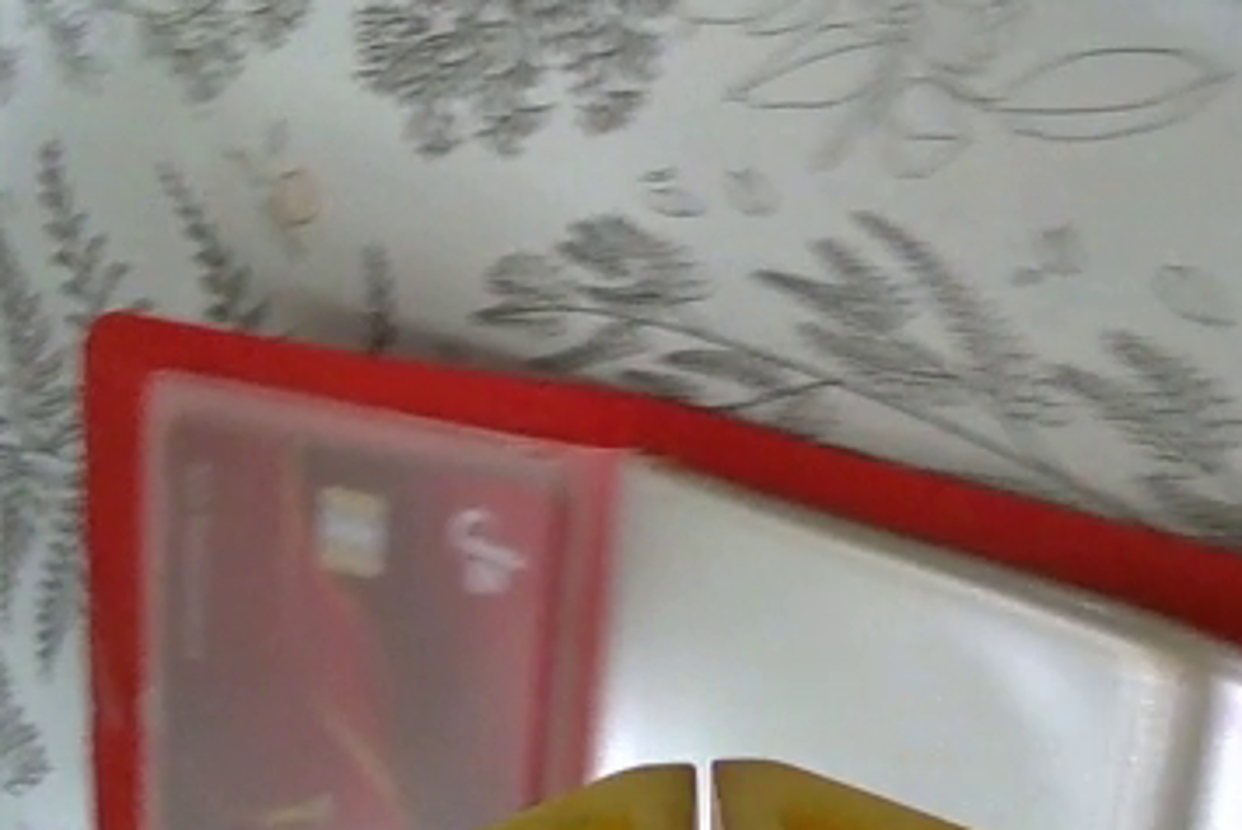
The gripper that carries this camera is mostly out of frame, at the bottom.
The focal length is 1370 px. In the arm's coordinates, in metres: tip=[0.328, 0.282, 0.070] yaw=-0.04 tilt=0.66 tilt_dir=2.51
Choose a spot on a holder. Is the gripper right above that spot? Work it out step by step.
Holder: pixel (960, 695)
Spot straight below the gripper: (968, 630)
Offset right in the picture ≈ -0.001 m
Offset up in the picture ≈ -0.006 m
Picture right, in the arm's axes = (cos(yaw), sin(yaw)) = (cos(-0.04), sin(-0.04)) = (0.999, -0.040)
Picture up, in the arm's axes = (-sin(yaw), cos(yaw)) = (0.040, 0.999)
Move = offset right · picture right + offset up · picture up = -0.001 · (0.999, -0.040) + (-0.006) · (0.040, 0.999) = (-0.001, -0.006) m
Target = tip + move = (0.328, 0.282) + (-0.001, -0.006) = (0.327, 0.276) m
Distance to move = √((-0.001)² + (-0.006)²) = 0.006 m
Lined up (within 0.02 m)? 0.006 < 0.02, so yes
